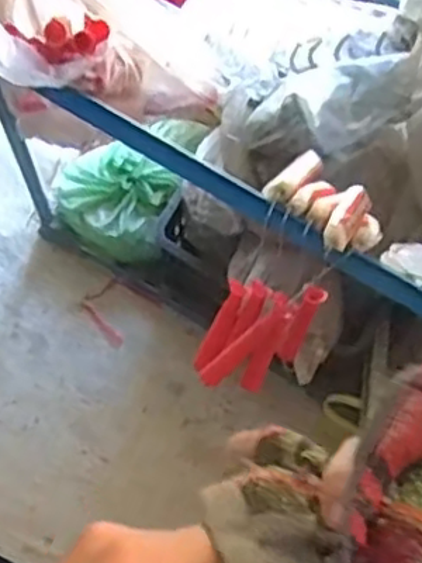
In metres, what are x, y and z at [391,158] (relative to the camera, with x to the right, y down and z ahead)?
(0.200, -0.136, 0.894)

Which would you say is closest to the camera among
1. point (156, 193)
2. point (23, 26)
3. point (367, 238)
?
point (367, 238)

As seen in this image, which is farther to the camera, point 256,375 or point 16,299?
point 16,299

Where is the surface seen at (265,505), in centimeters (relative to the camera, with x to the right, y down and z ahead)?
(2.1, 8.8, 30.6)

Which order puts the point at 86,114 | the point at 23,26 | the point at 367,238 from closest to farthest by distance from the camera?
the point at 367,238, the point at 86,114, the point at 23,26

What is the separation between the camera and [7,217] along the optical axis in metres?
1.25

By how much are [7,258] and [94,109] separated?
0.49m

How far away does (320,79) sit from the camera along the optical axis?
0.88 meters

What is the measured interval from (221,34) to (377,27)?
379 millimetres

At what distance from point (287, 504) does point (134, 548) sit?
0.07 meters

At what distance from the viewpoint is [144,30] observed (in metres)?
1.21

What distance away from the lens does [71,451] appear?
1105 mm

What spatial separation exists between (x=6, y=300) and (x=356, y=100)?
0.60 meters

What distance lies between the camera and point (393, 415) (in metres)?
0.29

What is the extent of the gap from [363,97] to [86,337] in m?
0.52

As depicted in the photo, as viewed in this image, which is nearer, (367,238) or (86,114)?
(367,238)

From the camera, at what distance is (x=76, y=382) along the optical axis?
1.13 metres

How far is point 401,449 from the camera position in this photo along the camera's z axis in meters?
0.29

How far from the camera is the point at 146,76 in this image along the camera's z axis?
963mm

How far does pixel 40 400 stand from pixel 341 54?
0.62m

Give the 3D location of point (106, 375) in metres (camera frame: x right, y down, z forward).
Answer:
(-0.152, 0.136, 1.132)

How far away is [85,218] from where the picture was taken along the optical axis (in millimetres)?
1152

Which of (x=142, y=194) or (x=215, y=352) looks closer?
(x=215, y=352)
